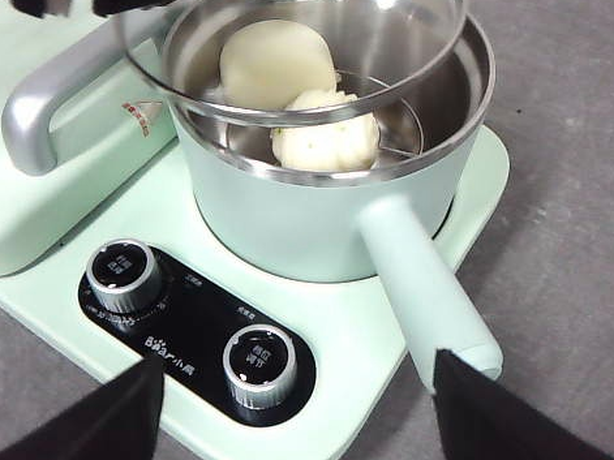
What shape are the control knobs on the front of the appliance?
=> Round, like short cylinders
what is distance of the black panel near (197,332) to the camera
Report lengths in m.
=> 0.287
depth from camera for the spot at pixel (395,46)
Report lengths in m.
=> 0.323
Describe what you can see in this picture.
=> A pale green Bear kitchen appliance on a grey surface holds a long-handled pot with two pale buns inside, under a partly visible clear lid.
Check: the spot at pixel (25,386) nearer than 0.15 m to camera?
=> No.
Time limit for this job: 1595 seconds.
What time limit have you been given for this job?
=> 1595 seconds
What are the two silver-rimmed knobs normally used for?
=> Adjusting the appliance's settings
